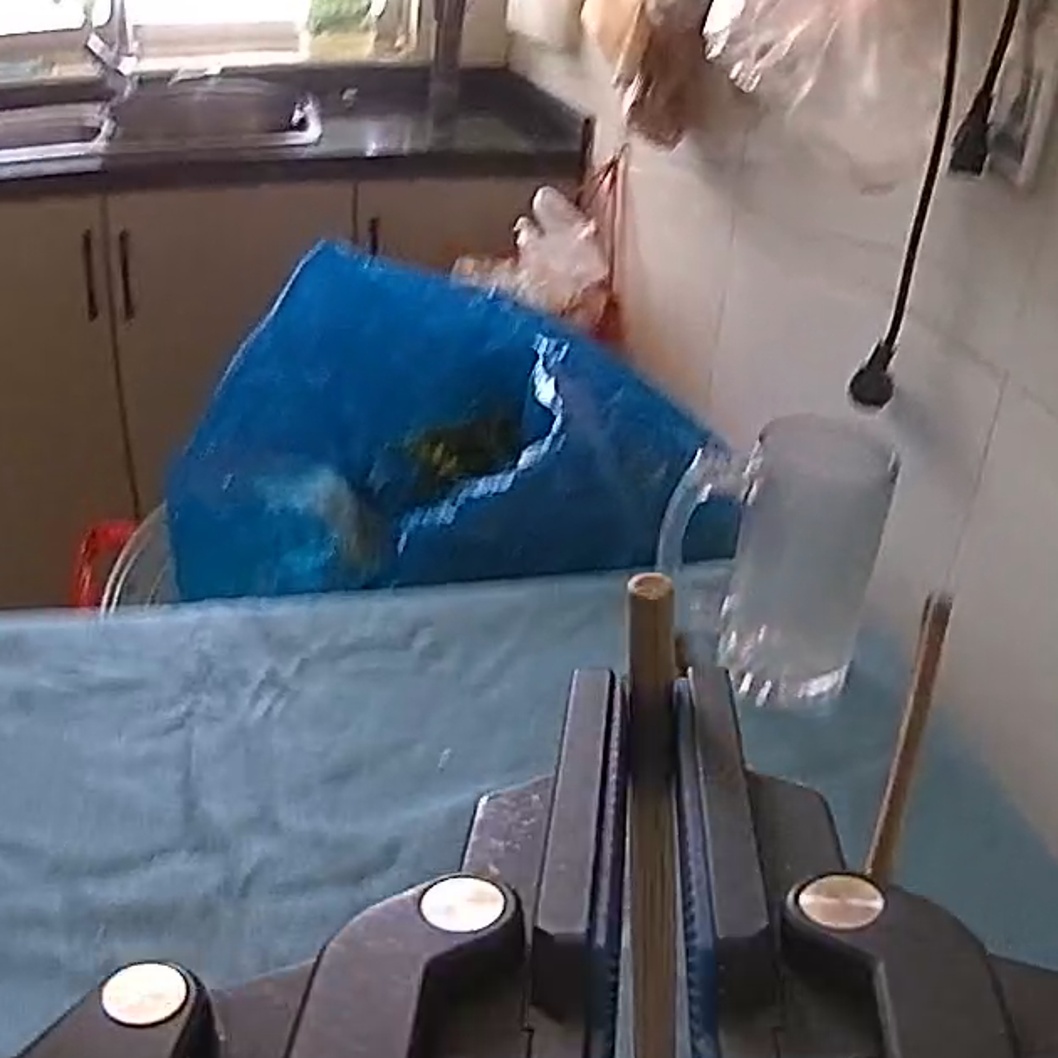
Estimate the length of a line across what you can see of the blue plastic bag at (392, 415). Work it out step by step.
Real span ~ 40.0 cm
Opposite edges: (195, 426), (673, 401)
Apparent span = sqrt((673 - 195)**2 + (426 - 401)**2) = 479 px
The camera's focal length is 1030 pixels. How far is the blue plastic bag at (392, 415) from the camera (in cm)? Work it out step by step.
Distance = focal length * real span / apparent span = 1030 * 40.0 / 479 = 86.0 cm
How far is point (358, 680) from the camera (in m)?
0.551
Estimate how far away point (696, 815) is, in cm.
9.3
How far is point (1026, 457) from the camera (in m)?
0.661
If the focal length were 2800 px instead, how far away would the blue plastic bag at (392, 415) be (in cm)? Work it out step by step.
Distance = focal length * real span / apparent span = 2800 * 40.0 / 479 = 233.8 cm
